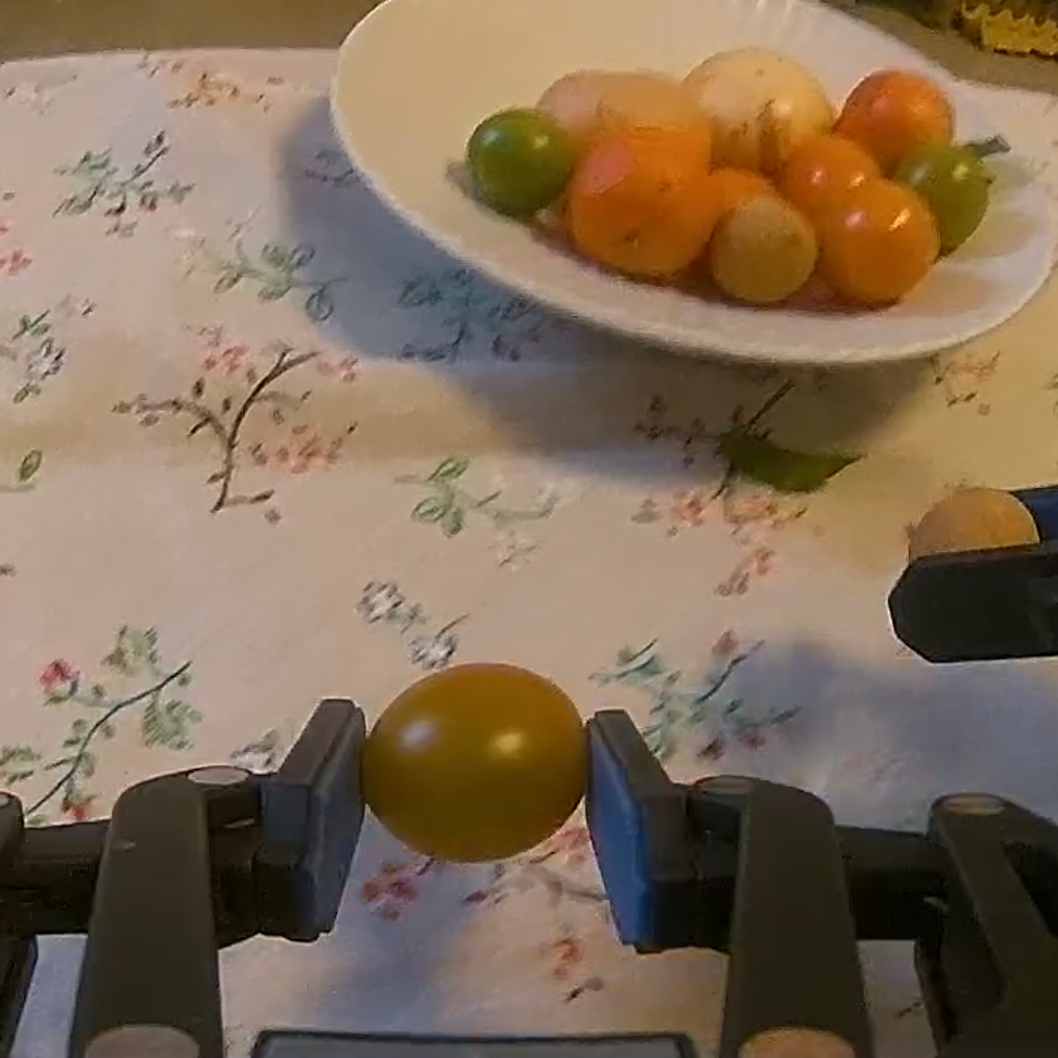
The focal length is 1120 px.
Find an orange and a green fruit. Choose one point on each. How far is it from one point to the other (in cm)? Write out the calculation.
Orange: pixel (882, 246), depth ~ 25.5 cm
Green fruit: pixel (518, 158), depth ~ 27.2 cm
Gap in the image plane ~ 9.2 cm
Depth gap = 27.2 - 25.5 = 1.7 cm
Straight-line distance = sqrt(gap in the image plane**2 + depth gap**2) = sqrt(9.2**2 + 1.7**2) = 9.4 cm
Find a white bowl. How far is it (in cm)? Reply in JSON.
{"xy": [469, 44], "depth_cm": 33.1}
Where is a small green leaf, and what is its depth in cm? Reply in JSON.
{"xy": [749, 455], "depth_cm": 27.1}
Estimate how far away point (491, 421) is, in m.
0.258
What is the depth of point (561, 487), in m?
0.254
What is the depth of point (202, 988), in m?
0.068
